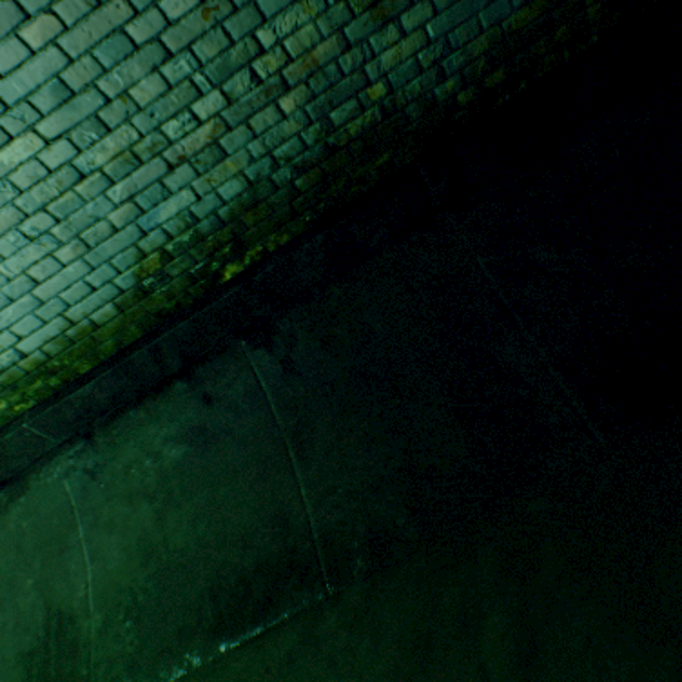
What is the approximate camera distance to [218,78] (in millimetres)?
2363

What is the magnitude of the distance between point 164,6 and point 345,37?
716mm

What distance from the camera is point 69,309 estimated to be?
296 cm

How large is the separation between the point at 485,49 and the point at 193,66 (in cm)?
129

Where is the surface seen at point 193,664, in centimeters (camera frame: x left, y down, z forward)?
(62, 137, 262)

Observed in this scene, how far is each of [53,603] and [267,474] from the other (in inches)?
52.8

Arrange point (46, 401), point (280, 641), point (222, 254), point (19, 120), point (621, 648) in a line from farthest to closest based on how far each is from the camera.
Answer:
point (46, 401) > point (222, 254) > point (280, 641) > point (19, 120) > point (621, 648)

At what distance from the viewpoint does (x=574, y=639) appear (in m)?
2.03

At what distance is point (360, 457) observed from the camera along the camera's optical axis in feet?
8.88

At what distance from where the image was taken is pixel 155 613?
9.36 feet

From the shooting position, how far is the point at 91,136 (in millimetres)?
2412

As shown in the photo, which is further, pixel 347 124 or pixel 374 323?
pixel 374 323

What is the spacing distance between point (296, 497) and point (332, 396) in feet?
1.64

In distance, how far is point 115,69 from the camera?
7.39ft

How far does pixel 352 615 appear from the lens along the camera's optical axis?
2495 mm

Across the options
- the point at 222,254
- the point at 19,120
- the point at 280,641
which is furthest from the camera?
the point at 222,254

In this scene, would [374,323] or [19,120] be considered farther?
[374,323]

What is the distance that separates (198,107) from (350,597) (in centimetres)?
216

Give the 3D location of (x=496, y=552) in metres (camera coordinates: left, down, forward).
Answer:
(-0.62, 0.83, 2.33)

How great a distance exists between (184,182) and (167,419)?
128 centimetres

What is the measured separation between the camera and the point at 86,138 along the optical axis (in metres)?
2.41

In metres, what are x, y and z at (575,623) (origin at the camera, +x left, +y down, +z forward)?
(-0.83, 0.98, 2.06)

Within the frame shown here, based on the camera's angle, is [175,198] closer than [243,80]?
No
